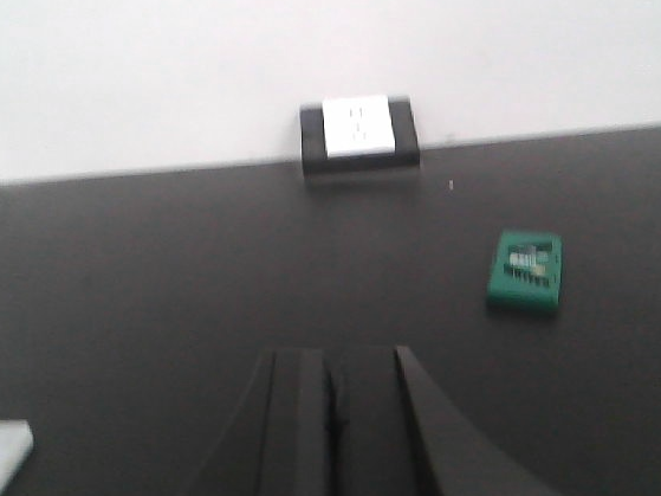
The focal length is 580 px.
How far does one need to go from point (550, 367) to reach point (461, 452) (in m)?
0.326

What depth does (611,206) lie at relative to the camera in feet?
1.933

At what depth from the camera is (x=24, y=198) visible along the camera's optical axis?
2.428ft

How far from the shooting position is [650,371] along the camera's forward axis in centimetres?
36.9

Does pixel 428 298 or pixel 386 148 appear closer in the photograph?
pixel 428 298

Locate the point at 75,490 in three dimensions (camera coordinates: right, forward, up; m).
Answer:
(-0.136, 0.318, -0.130)

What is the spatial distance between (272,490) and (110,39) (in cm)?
76.5

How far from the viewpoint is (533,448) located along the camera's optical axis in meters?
0.322

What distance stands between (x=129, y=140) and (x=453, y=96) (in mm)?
439

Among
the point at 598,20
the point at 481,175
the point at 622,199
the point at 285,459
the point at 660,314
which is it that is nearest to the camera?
the point at 285,459

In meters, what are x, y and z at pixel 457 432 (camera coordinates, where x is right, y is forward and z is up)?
(0.019, 0.087, -0.027)

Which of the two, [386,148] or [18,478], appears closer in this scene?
[18,478]

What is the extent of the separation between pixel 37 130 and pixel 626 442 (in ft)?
2.502

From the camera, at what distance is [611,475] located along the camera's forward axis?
0.995 ft

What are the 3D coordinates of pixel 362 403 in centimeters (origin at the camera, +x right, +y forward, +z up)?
(0.5, 9.8, -2.6)

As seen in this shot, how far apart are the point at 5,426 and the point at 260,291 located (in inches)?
8.14

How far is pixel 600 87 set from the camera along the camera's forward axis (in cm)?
77.5

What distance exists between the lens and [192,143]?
2.607 feet

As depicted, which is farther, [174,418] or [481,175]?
[481,175]

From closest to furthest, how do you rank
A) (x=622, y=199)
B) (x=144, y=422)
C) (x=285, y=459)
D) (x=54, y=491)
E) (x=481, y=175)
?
(x=285, y=459)
(x=54, y=491)
(x=144, y=422)
(x=622, y=199)
(x=481, y=175)

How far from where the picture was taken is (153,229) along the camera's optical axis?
0.628 metres

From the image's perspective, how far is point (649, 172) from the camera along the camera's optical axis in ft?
2.160

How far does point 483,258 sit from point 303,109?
14.23 inches
